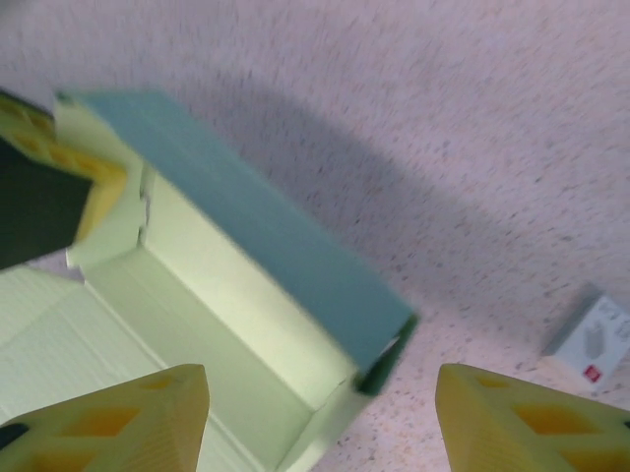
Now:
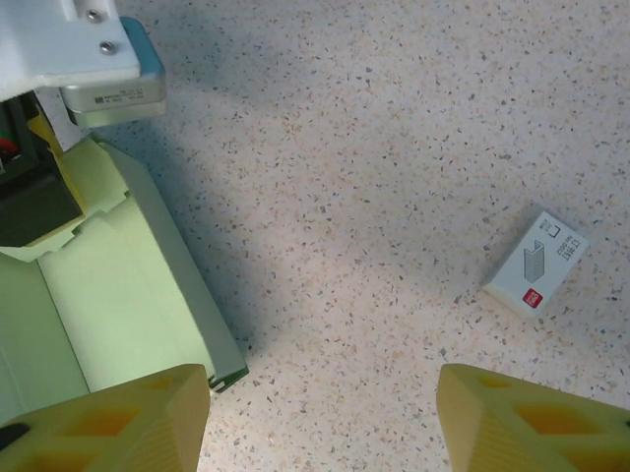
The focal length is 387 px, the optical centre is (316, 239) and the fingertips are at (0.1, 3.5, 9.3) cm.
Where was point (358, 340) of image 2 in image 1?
[426, 395]
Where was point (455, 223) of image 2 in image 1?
[518, 294]
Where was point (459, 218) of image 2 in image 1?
[522, 290]
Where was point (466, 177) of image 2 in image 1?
[530, 253]
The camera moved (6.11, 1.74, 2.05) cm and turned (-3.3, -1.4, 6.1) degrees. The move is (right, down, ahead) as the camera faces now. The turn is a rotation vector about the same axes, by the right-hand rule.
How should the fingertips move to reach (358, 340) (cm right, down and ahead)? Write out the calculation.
Match in image 1: (426, 395)
Lens distortion: small
Without the rotation = (426, 395) rotated by (3.3, 1.4, -6.1) degrees = (449, 358)
Parallax in x = 449 − 358 = 91 px
Pixels from centre = 449 − 316 = 133 px
Depth = (focal length × move right − pixels from centre × move ahead) ÷ parallax = (387 × 6.11 − 133 × 2.05) ÷ 91 = (2364.57 − 272.65) ÷ 91 = 2091.92 ÷ 91 = 23.0 cm
Right of the camera = (x − centre x) × depth ÷ focal length = (358 − 316) × 23.0 ÷ 387 = 2.5 cm
Down from the camera = (y − centre y) × depth ÷ focal length = (340 − 239) × 23.0 ÷ 387 = 6.0 cm
From the fingertips = (right, down, depth) − fingertips = (2.5, 6.0, 23.0) − (0.1, 3.5, 9.3) = (2.4, 2.5, 13.7) cm
Is that point where the fingertips would close? no
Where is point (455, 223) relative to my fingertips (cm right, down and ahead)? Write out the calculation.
Match in image 1: (518, 294)
Lens distortion: small
Without the rotation = (518, 294) rotated by (3.3, 1.4, -6.1) degrees = (533, 250)
Parallax in x = 533 − 455 = 78 px
Pixels from centre = 533 − 316 = 217 px
Depth = (focal length × move right − pixels from centre × move ahead) ÷ parallax = (387 × 6.11 − 217 × 2.05) ÷ 78 = (2364.57 − 444.85) ÷ 78 = 1919.72 ÷ 78 = 24.6 cm
Right of the camera = (x − centre x) × depth ÷ focal length = (455 − 316) × 24.6 ÷ 387 = 8.8 cm
Down from the camera = (y − centre y) × depth ÷ focal length = (223 − 239) × 24.6 ÷ 387 = -1.0 cm
From the fingertips = (right, down, depth) − fingertips = (8.8, -1.0, 24.6) − (0.1, 3.5, 9.3) = (8.7, -4.5, 15.3) cm
Is that point where the fingertips would close? no
